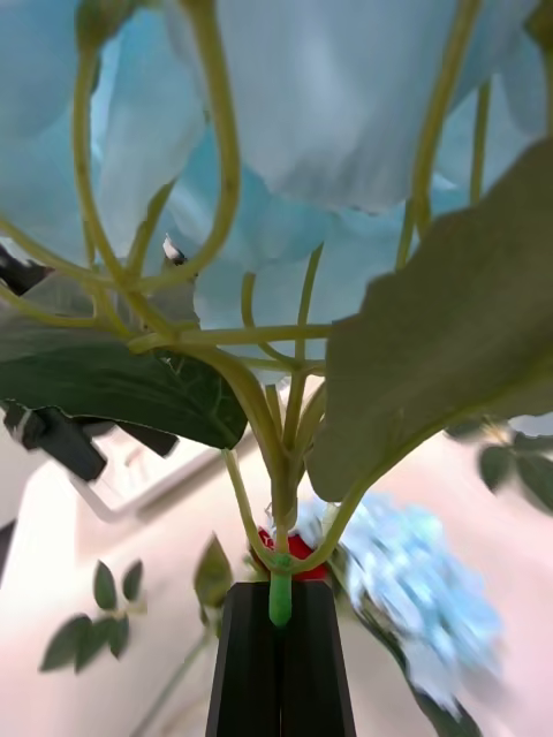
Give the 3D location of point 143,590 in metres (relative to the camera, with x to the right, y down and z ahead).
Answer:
(-0.148, 0.257, 0.525)

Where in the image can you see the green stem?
(280, 599)

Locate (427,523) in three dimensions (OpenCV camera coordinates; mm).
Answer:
(119, 116, 341)

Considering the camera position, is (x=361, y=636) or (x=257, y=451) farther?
(x=257, y=451)

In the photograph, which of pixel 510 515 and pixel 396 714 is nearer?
pixel 396 714

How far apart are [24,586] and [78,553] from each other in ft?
0.298

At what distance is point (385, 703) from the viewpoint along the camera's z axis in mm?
316

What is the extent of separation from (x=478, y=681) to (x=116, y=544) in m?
0.481

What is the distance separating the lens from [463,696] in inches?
11.72

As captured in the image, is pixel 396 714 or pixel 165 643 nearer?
pixel 396 714

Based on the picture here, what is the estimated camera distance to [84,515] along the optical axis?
0.732 m

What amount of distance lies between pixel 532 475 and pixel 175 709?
374mm

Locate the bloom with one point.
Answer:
(335, 93)

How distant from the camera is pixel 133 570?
0.552 metres

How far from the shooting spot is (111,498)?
65.6cm

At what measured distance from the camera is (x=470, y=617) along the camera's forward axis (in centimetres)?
29.1

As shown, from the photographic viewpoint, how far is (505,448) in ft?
1.439

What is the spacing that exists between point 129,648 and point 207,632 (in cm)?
9.6

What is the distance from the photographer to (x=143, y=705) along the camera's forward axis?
1.326 ft
